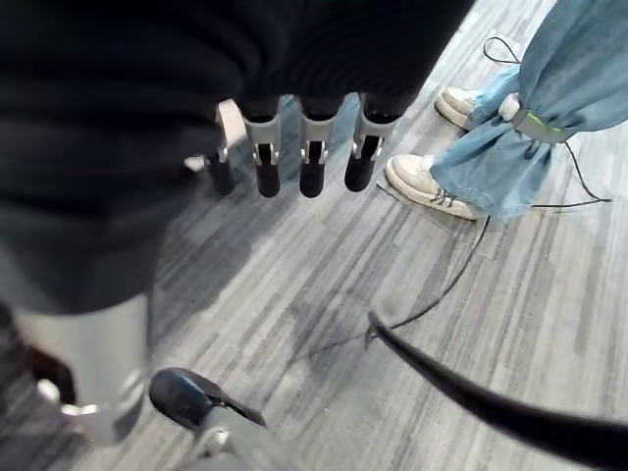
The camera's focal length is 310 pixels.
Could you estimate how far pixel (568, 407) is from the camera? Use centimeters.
59.5 centimeters.
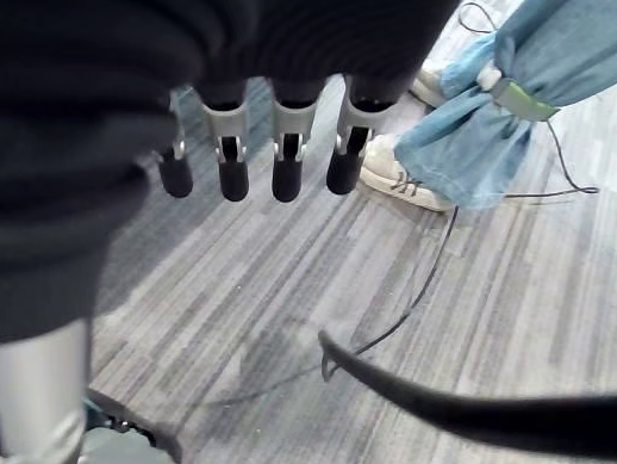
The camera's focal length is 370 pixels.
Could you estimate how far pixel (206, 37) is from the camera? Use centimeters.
6.5 centimeters.
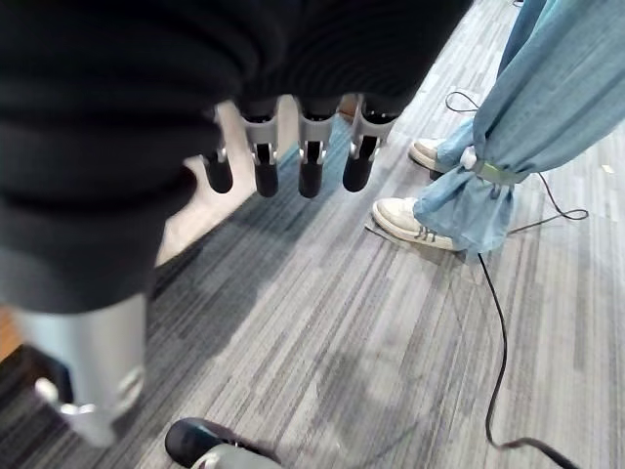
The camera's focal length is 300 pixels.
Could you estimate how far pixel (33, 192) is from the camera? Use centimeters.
5.5 centimeters.
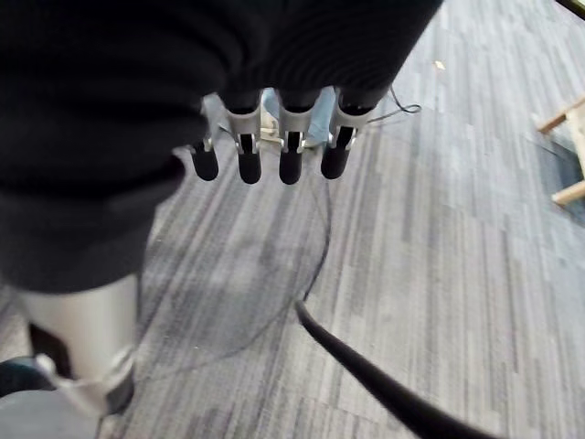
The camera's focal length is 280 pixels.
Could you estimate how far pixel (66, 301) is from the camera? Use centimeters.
6.8 centimeters.
